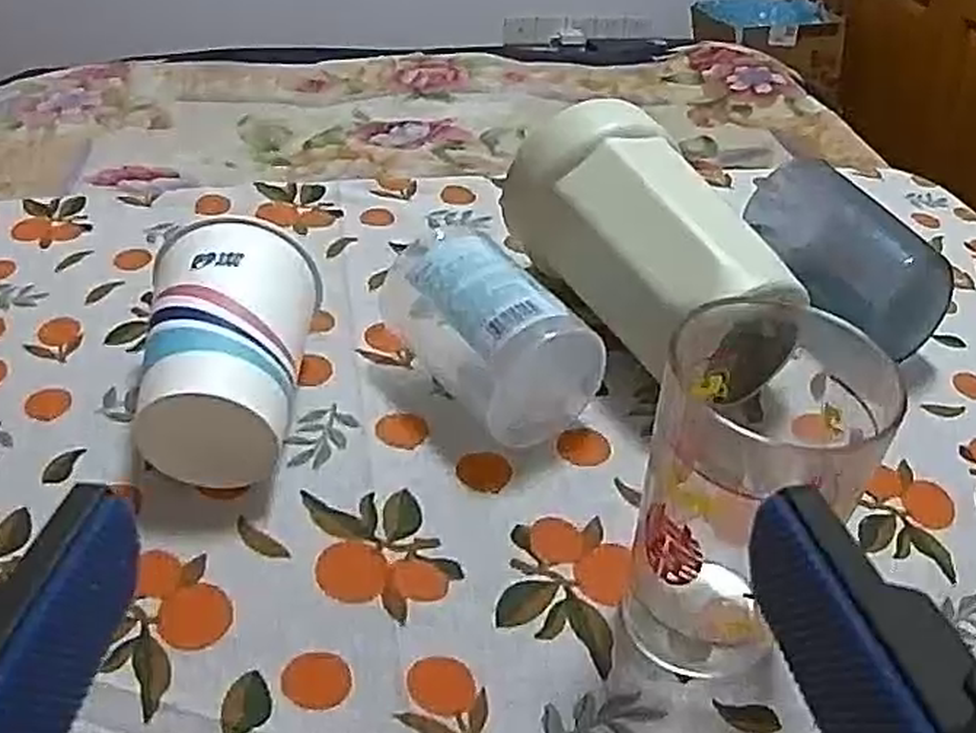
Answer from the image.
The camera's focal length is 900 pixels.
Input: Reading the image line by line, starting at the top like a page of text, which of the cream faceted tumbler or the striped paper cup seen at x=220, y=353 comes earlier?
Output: The cream faceted tumbler.
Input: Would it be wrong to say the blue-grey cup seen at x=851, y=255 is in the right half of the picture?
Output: No.
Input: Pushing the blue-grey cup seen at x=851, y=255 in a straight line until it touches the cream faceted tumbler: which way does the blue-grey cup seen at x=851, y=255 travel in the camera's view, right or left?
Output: Left.
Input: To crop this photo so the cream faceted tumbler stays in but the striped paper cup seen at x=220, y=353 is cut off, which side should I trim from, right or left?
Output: Left.
